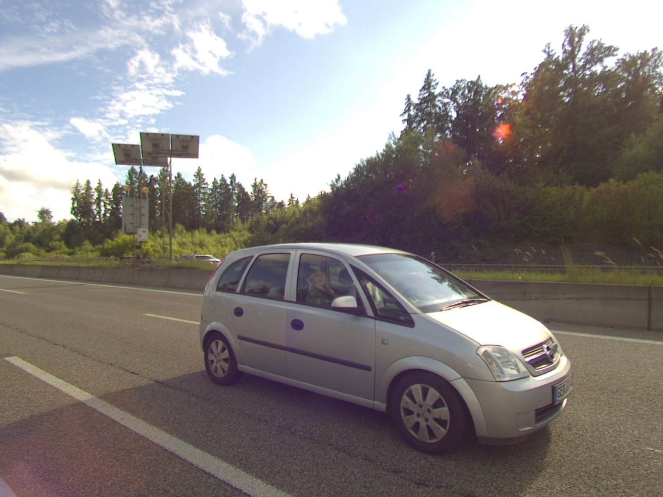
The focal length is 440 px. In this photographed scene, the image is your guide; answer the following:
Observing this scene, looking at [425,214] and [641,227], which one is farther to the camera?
[425,214]

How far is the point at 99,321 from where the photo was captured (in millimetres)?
9810

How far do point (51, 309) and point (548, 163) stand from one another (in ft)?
209

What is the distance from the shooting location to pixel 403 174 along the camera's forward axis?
36.0 m

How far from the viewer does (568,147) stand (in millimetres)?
57614

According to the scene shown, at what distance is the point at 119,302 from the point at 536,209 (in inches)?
1175

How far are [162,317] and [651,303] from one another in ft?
33.4

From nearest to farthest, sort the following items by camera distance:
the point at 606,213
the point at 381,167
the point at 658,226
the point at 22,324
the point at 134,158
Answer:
the point at 22,324, the point at 134,158, the point at 658,226, the point at 606,213, the point at 381,167

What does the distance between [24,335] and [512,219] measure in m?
32.5

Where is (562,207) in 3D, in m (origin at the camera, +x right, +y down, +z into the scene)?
(16.69, -2.92, 32.10)

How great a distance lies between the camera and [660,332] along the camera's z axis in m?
7.88

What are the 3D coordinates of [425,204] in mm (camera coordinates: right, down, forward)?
(7317, -3345, 34529)

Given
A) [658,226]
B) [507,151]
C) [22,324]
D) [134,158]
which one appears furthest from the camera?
[507,151]

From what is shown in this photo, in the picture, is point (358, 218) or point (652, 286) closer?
point (652, 286)

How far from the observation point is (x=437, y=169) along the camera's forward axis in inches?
1376

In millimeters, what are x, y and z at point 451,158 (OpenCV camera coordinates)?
(9595, -7015, 35381)

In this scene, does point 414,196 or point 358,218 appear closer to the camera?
point 414,196

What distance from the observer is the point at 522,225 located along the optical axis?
34.2 meters

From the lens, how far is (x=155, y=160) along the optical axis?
79.5 ft

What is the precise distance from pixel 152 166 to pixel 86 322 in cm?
1676

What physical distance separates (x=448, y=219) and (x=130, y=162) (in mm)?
22619

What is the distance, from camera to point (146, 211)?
24527 mm

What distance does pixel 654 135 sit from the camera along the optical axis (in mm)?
43069
